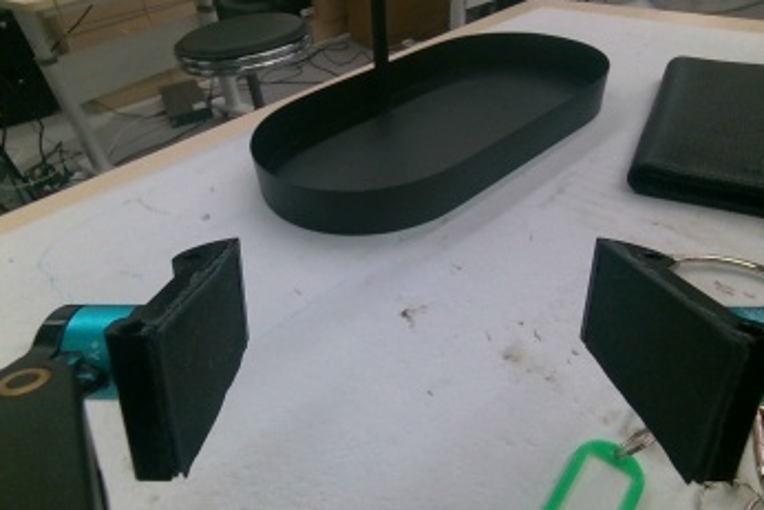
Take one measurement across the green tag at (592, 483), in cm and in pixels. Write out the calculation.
Actual span ~ 2.8 cm
Endpoints: (557, 483), (645, 483)
Span in the image = 645 - 557 = 88 px
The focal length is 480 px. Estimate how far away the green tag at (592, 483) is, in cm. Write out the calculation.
Distance = focal length * actual span / span in the image = 480 * 2.8 / 88 = 15.3 cm
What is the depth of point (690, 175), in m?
0.261
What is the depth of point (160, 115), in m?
2.091
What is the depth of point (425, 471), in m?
0.167
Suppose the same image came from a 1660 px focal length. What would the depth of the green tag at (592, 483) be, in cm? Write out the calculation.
Distance = focal length * actual span / span in the image = 1660 * 2.8 / 88 = 52.8 cm
